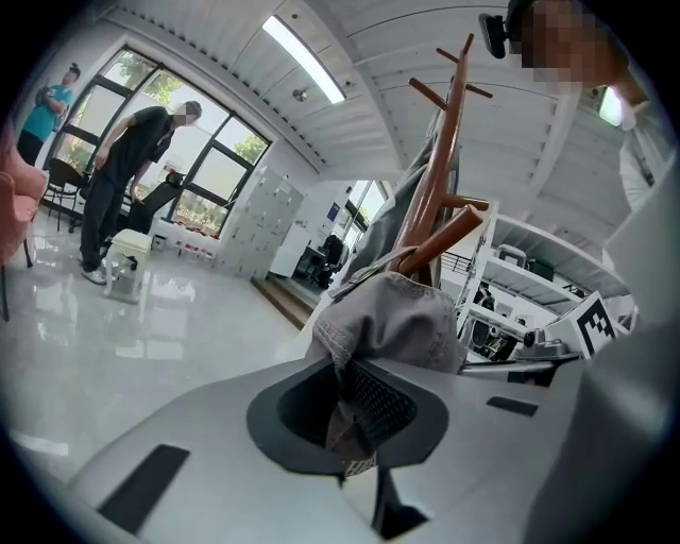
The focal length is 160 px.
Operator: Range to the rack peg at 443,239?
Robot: 0.12 meters
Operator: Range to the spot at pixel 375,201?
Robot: 5.54 meters
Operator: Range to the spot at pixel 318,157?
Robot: 3.06 meters
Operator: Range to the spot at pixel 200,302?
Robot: 1.28 meters
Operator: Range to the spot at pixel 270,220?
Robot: 2.53 meters
